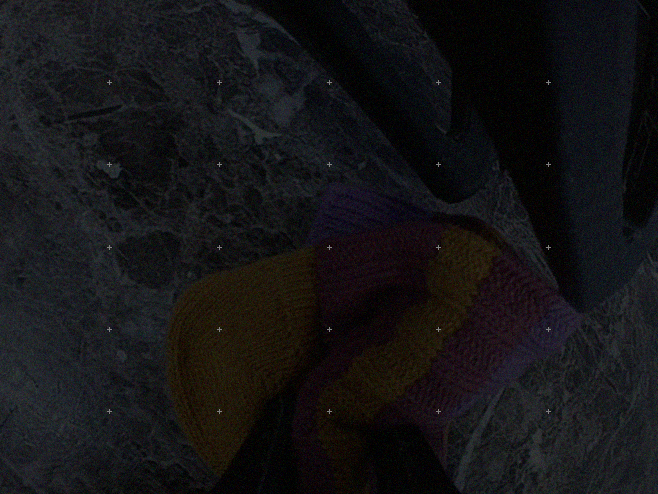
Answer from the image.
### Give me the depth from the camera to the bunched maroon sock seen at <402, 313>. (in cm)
about 7.7cm

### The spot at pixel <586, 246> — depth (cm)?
about 4.6cm

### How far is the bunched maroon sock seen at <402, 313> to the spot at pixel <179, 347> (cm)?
about 5.1cm

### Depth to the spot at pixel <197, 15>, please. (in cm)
about 12.7cm

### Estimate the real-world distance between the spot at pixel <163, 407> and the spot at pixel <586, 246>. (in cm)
about 9.7cm

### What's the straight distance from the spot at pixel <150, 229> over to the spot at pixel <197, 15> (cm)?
about 8.9cm

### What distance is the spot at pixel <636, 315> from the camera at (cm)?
about 18.8cm

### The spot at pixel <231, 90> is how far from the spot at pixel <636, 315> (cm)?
about 25.1cm

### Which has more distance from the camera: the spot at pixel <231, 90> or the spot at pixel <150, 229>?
the spot at pixel <231, 90>

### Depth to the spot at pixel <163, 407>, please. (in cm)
about 8.8cm

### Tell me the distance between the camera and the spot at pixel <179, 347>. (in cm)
about 8.5cm

